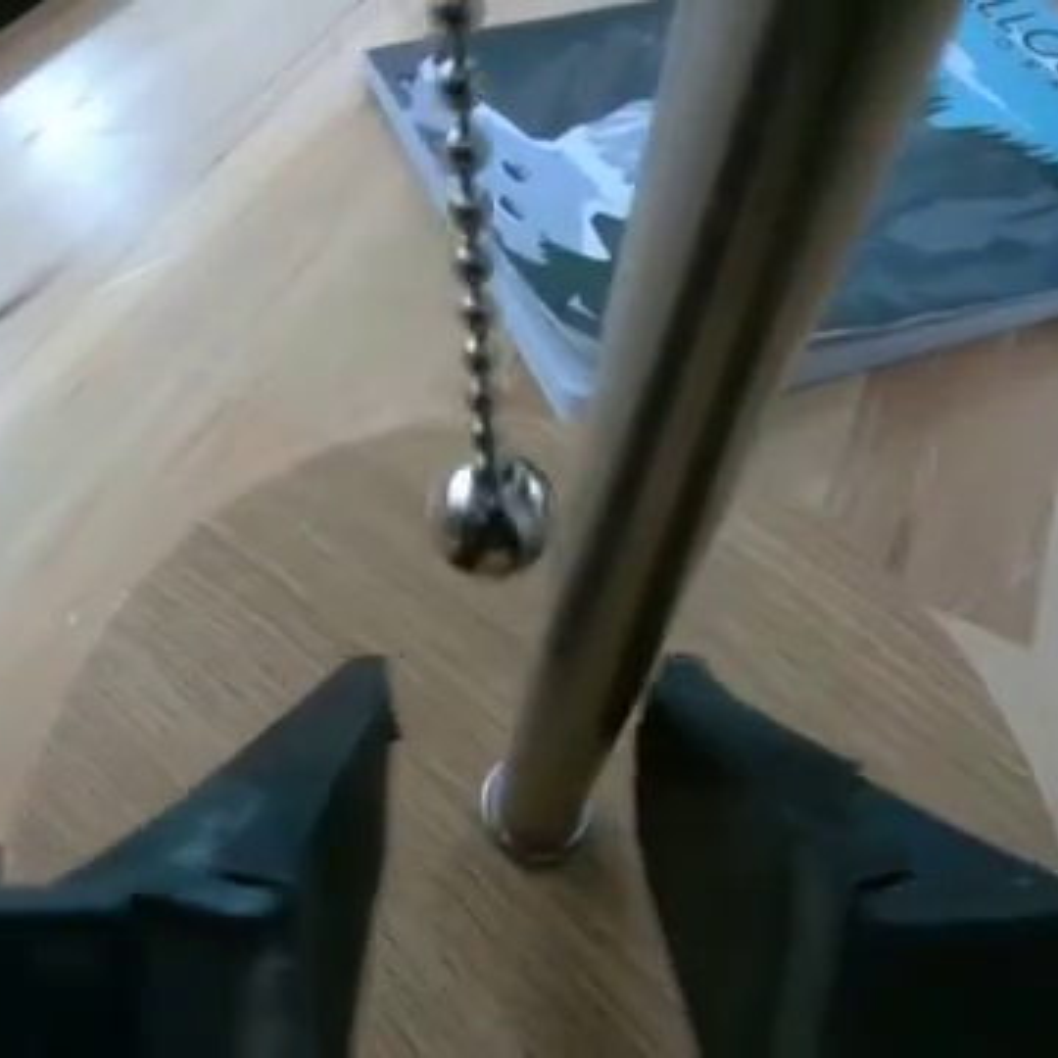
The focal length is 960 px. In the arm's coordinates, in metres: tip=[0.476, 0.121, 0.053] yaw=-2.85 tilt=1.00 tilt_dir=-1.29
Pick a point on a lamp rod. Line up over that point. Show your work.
Lamp rod: at (662, 412)
Spot straight below the gripper: (517, 702)
Error right in the image ≈ 0.006 m
Error up in the image ≈ -0.006 m, after correcting for the viewing angle (in raw pixels, the point is above the landing spot)
Image right, in the arm's axes = (cos(yaw), sin(yaw)) = (cos(-2.85), sin(-2.85)) = (-0.958, -0.287)
Image up, in the arm's axes = (-sin(yaw), cos(yaw)) = (0.287, -0.958)
Move = error right × image right + error up × image up = 0.006 × (-0.958, -0.287) + (-0.006) × (0.287, -0.958) = (-0.007, 0.004) m
Goal = tip + move = (0.476, 0.121) + (-0.007, 0.004) = (0.469, 0.125) m
Distance to move = √((-0.007)² + 0.004²) = 0.008 m
Lined up to begin with (within 0.02 m)? 0.008 < 0.02, so yes
